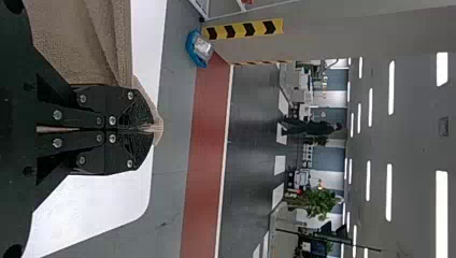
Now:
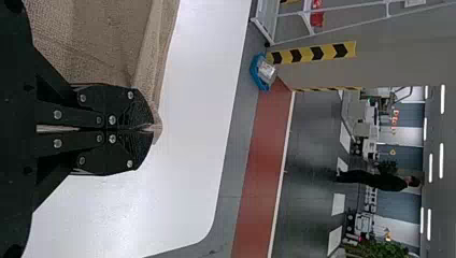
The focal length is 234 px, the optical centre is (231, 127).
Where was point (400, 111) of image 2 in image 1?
[329, 77]
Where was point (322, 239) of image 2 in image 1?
[266, 196]
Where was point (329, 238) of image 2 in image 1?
[273, 194]
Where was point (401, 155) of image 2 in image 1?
[330, 116]
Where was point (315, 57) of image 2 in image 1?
[248, 33]
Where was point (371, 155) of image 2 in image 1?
[306, 118]
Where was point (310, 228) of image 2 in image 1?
[255, 189]
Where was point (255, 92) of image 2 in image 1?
[193, 69]
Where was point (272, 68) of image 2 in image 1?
[208, 44]
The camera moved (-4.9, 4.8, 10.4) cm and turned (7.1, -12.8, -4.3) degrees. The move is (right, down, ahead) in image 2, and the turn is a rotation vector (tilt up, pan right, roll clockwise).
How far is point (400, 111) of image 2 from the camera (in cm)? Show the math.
Match in image 1: (329, 77)
Lens distortion: small
Without the rotation = (329, 77) rotated by (-7.1, 12.8, 4.3) degrees = (398, 113)
Parallax in x = 398 - 400 = -2 px, too small to triangulate
Depth by eye ≈ 1057.3 cm
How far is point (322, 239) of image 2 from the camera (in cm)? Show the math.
Match in image 1: (266, 196)
Lens distortion: small
Without the rotation = (266, 196) rotated by (-7.1, 12.8, 4.3) degrees = (318, 239)
Parallax in x = 318 - 322 = -4 px, too small to triangulate
Depth by eye ≈ 491.4 cm
